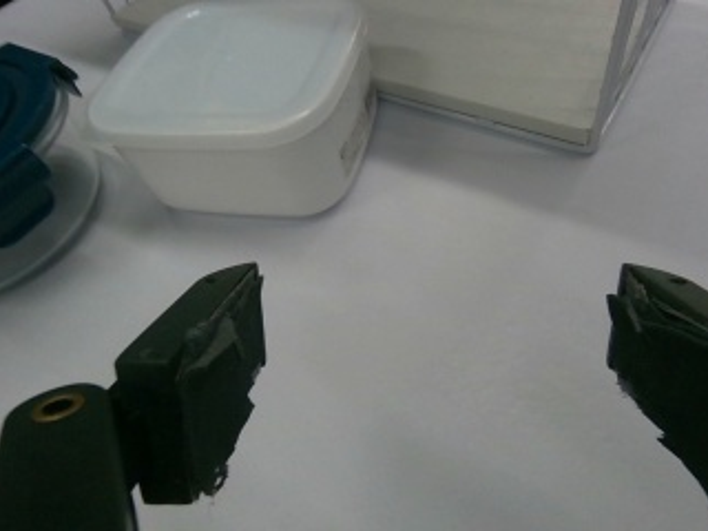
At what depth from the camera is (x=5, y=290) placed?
0.270 metres

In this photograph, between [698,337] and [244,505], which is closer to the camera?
[698,337]

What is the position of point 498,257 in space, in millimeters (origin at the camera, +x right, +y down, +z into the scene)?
(66, -4, 215)

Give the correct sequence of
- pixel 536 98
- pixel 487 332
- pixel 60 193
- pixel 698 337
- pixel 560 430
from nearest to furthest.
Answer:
pixel 698 337
pixel 560 430
pixel 487 332
pixel 536 98
pixel 60 193

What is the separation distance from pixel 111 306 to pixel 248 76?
0.430ft

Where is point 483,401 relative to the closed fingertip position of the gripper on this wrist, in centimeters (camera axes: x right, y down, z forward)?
(3.1, 4.6, 7.0)

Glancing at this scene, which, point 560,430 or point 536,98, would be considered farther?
point 536,98

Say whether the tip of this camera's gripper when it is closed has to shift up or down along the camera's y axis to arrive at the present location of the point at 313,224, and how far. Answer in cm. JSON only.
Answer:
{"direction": "up", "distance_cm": 2.7}

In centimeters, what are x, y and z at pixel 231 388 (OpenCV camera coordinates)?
(-1.9, 2.0, 7.9)

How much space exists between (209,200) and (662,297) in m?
0.219

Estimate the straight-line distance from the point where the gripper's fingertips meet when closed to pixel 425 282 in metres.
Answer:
0.106

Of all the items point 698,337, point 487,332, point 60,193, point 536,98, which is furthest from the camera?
point 60,193

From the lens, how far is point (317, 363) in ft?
0.676

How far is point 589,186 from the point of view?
0.739ft

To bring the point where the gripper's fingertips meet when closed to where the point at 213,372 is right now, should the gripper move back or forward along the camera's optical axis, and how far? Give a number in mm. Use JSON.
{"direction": "back", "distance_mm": 38}

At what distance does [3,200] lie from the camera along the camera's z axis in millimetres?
223

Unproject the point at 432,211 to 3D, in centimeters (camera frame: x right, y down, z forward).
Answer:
(4.0, -2.7, 23.8)

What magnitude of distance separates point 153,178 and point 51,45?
0.903 ft

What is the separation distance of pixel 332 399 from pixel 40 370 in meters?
0.143

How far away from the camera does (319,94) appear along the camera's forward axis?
0.671ft

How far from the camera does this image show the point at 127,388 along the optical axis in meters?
0.067

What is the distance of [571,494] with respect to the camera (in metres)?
0.157

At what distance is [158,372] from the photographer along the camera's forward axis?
6.6 cm

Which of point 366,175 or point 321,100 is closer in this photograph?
point 321,100

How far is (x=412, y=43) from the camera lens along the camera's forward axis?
299 mm

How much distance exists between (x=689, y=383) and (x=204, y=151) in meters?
0.201

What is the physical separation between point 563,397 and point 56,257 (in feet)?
0.874
